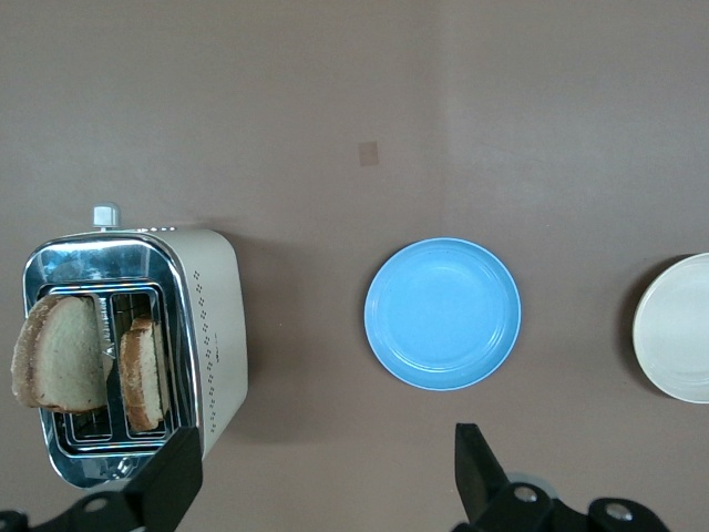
What lateral correction lines the TCP up with the bread slice seen at (58, 365)?
A) 24.8 cm to the left B) 24.8 cm to the right
Answer: A) 24.8 cm to the left
State whether the blue plate seen at (441, 305) appears left or right of the gripper.
A) right B) left
Answer: A) right
Does the TCP fall short of the bread slice seen at (58, 365) after 11 cm along its heading?
A) No B) Yes
Answer: B) Yes
Would the hand remain short of the blue plate seen at (441, 305) following a 50 cm forward move along its axis?
A) Yes B) No
Answer: B) No
